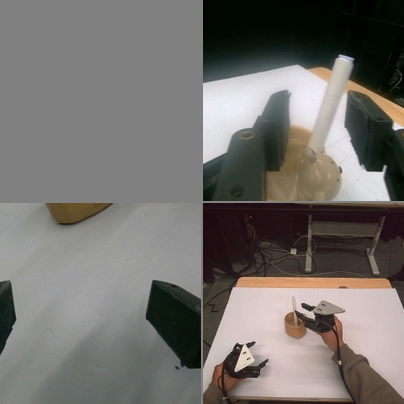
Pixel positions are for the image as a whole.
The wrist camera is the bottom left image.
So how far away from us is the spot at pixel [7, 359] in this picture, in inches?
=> Roughly 5.0 inches from the viewpoint.
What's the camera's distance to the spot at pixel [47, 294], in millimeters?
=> Estimated at 154 millimeters.
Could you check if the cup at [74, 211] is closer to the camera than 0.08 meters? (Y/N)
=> N.
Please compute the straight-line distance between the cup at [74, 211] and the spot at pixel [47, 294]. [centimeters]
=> It comes to 9.6 centimeters.
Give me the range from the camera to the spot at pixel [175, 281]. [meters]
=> That's 0.138 meters.
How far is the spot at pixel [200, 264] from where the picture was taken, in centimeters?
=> That's 14.1 centimeters.
